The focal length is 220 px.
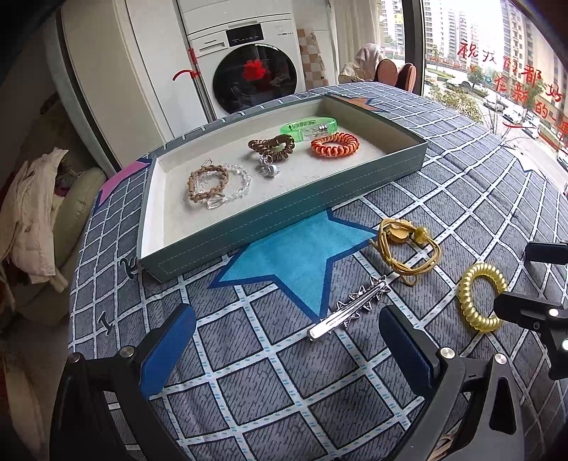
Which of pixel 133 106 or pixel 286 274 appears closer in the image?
pixel 286 274

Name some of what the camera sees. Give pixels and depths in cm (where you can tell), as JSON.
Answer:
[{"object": "silver star hair clip", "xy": [350, 307], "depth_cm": 12.4}, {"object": "teal tray", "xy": [284, 209], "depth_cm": 16.4}, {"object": "yellow coil tie", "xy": [483, 296]}, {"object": "blue star", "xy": [298, 259], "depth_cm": 16.0}, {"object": "washing machine", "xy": [256, 71], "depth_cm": 94.4}, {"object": "gold cord tie", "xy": [408, 248]}]

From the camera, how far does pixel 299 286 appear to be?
14.7 centimetres

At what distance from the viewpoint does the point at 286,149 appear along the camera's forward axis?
0.229 metres

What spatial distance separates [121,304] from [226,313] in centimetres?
11.8

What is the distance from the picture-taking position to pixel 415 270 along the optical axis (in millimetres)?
127

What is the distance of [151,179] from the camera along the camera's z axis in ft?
0.751

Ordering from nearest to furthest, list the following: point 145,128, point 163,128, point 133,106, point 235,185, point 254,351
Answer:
point 254,351, point 235,185, point 133,106, point 145,128, point 163,128

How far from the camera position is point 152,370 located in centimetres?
6.1

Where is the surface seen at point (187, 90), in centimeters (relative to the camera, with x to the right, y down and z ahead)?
(-55.1, -84.6, 91.0)

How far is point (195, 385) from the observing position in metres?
0.112

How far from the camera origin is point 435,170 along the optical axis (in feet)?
0.654

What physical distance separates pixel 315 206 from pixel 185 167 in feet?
0.697

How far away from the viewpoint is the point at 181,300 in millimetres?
153

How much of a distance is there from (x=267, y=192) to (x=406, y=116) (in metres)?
0.302

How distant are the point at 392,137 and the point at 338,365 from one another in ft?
0.808

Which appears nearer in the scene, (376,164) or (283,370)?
(283,370)

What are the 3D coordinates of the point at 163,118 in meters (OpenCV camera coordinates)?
(-0.696, -0.708, 0.956)
